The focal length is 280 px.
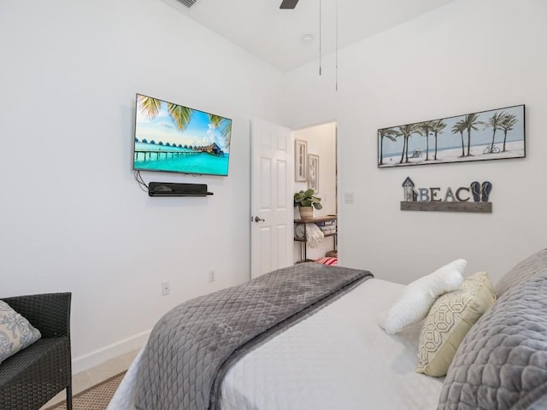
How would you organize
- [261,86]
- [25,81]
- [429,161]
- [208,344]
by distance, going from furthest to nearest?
1. [261,86]
2. [429,161]
3. [25,81]
4. [208,344]

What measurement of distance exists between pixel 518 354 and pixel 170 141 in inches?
98.0

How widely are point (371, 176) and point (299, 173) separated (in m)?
1.63

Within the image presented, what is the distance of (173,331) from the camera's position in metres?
1.22

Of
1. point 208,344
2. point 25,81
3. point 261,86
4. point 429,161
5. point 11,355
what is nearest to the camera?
point 208,344

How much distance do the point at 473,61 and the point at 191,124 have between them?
8.47ft

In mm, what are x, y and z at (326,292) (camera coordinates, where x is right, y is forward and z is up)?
(315, 1644, -516)

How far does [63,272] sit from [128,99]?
4.63 feet

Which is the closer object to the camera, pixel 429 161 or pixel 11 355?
pixel 11 355

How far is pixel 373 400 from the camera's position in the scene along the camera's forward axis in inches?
33.0

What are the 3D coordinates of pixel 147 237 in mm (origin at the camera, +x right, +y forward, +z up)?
(-1099, 2432, -287)

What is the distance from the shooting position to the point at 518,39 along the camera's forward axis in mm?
2277

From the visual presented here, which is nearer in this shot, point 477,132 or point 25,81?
point 25,81

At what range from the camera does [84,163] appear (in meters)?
2.05

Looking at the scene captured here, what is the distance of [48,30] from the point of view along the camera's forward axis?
189 cm

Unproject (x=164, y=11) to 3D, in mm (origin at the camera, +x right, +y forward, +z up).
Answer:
(-994, 2545, 1766)

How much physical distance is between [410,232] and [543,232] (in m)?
0.96

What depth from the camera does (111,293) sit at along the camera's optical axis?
2207 millimetres

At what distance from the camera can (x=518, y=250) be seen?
7.47 feet

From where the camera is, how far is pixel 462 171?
2.52 m

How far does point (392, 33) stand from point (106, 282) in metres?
3.58

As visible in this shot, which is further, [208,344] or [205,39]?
[205,39]

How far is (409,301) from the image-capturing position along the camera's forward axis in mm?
1211
